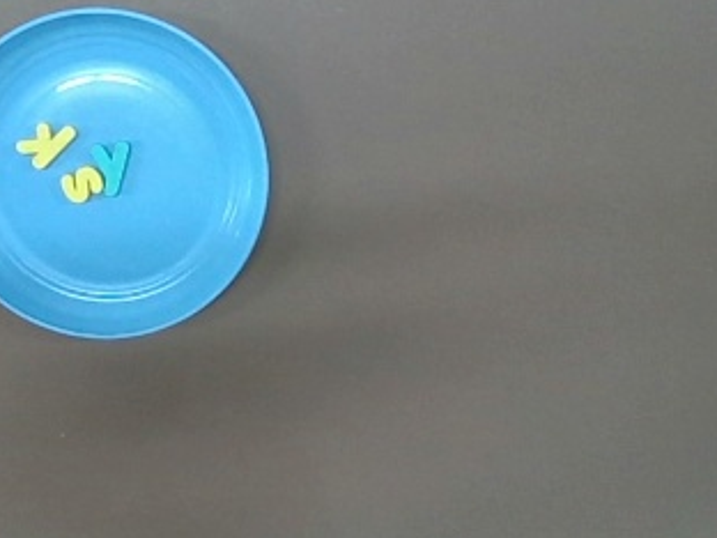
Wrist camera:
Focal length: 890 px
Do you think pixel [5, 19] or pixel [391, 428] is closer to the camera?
Pixel [5, 19].
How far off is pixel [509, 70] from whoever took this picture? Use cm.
55.8 cm.
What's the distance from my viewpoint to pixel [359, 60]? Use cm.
54.1 cm.
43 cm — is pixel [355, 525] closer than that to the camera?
No.
